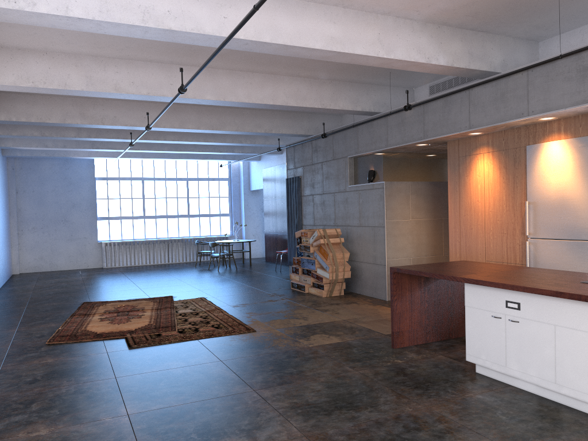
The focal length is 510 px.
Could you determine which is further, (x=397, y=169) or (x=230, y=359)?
(x=397, y=169)

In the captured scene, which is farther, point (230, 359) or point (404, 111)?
point (404, 111)

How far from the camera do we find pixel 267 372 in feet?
17.1

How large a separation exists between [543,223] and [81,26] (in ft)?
19.0

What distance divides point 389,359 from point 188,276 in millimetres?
9195

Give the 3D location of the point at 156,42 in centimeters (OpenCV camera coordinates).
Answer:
(-213, -254, 681)

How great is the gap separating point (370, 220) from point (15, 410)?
6.54 meters

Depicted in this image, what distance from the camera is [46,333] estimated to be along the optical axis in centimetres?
733

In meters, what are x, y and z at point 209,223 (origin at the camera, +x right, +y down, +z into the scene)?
(-3.87, -0.31, 18.58)

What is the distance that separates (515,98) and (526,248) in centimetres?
197

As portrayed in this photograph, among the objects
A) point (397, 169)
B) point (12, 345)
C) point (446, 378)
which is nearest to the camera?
point (446, 378)

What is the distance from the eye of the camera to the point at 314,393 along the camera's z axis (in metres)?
4.57

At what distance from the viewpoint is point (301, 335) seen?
6.75m

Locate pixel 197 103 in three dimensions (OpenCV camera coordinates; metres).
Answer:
(-1.94, -2.10, 8.30)

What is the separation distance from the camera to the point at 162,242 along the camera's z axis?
17533 millimetres

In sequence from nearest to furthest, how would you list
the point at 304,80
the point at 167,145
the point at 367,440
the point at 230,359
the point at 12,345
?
the point at 367,440 → the point at 230,359 → the point at 12,345 → the point at 304,80 → the point at 167,145

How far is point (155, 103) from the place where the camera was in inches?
412

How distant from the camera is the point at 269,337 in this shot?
21.9 ft

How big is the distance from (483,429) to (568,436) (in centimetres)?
56

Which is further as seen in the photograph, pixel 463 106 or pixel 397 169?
pixel 397 169

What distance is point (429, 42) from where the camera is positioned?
6412 millimetres

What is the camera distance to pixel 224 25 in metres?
5.24

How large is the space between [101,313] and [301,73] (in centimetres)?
526
